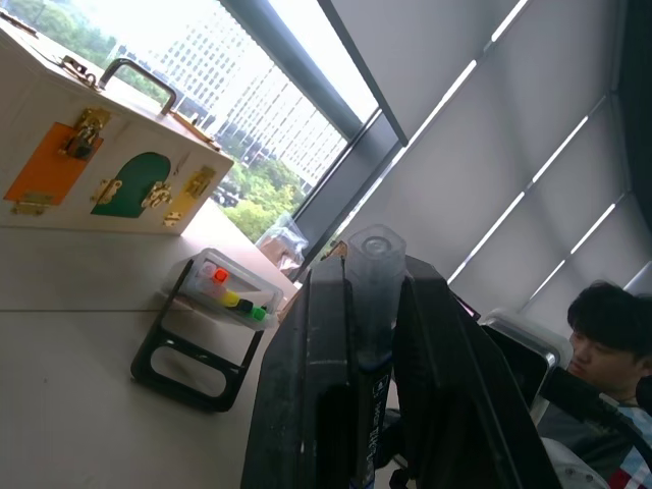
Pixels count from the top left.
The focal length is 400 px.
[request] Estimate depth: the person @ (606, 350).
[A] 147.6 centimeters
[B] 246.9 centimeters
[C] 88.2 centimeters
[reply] C
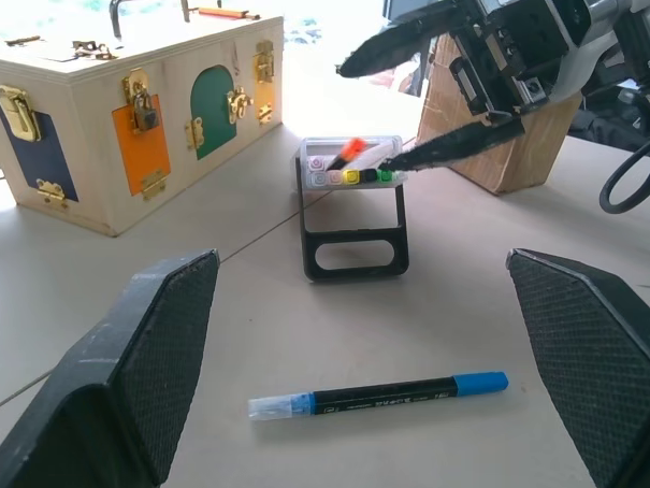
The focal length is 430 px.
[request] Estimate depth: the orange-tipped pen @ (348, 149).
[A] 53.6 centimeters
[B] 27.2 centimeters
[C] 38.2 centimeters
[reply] B
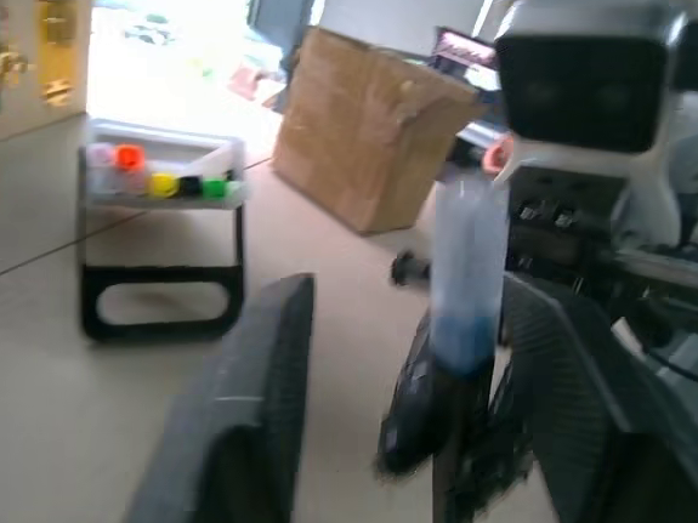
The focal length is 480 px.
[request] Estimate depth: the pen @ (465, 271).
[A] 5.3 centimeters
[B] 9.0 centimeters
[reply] B
